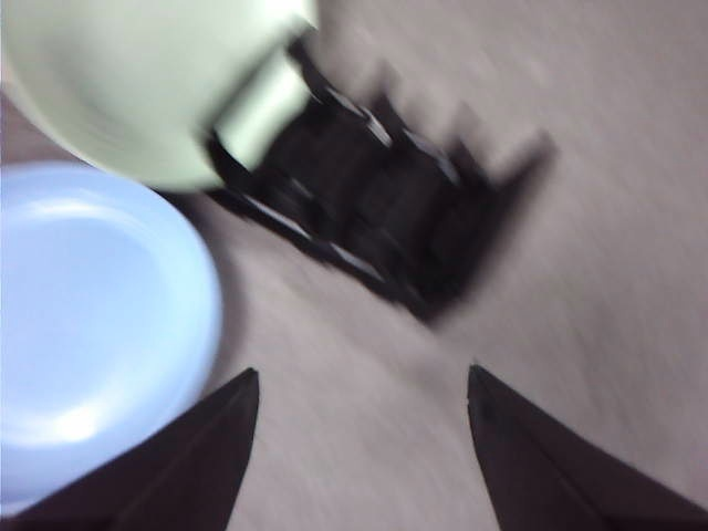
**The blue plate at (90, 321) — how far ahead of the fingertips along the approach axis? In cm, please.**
16.8 centimetres

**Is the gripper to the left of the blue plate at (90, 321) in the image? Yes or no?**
No

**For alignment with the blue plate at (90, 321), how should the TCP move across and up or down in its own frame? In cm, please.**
16.6 centimetres to the left / 7.1 centimetres down

